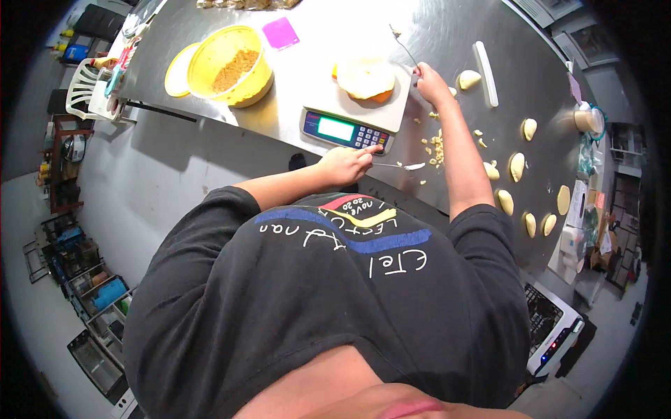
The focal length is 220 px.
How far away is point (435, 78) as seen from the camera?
332mm

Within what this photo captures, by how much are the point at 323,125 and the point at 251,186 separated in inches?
8.74

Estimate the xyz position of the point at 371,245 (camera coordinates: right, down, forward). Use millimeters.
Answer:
(44, 32, 213)

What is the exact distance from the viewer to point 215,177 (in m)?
1.385

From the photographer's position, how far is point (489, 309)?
138mm

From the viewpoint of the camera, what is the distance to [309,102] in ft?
1.388

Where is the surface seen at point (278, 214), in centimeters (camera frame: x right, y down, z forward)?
(-4.7, 0.1, 19.7)

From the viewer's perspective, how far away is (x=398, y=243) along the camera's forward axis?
0.202 metres

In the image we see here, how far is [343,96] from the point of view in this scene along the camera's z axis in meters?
0.404

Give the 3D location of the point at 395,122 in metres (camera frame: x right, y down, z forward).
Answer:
(0.139, -0.191, 0.406)

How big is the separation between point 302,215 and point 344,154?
0.261 m

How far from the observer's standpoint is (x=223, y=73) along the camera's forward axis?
1.411 ft

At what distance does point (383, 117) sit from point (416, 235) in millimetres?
304

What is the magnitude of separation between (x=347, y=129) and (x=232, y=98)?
10.38 inches

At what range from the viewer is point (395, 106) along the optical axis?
0.398 meters

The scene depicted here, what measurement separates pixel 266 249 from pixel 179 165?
1714 mm

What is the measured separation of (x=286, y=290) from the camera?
0.475ft

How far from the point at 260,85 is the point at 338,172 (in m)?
0.275
